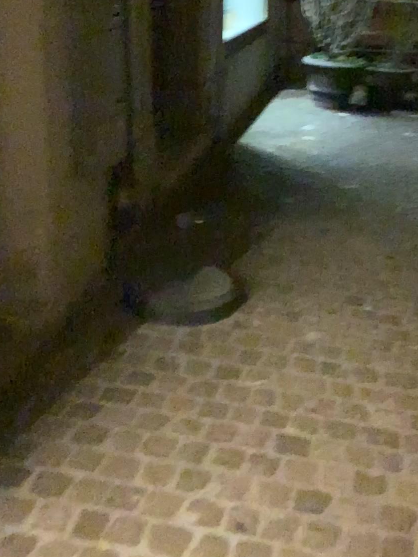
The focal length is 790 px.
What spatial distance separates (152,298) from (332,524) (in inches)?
48.2

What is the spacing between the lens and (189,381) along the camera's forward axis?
2532mm

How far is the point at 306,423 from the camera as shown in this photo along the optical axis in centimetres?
235

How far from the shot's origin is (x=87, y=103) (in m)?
2.76

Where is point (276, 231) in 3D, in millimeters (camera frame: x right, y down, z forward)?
(322, -226, 3795)

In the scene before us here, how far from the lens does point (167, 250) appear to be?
3462 mm

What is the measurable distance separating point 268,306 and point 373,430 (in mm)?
832

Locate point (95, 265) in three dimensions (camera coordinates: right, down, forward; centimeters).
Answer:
(-43, -5, 300)

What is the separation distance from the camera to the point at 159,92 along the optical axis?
4.74m

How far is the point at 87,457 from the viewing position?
2174 millimetres

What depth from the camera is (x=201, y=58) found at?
4.85 m

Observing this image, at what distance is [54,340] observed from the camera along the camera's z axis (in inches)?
108

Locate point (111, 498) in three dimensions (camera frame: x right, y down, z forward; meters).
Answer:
(-0.24, 0.54, 2.02)

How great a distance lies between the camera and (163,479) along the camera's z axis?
210cm
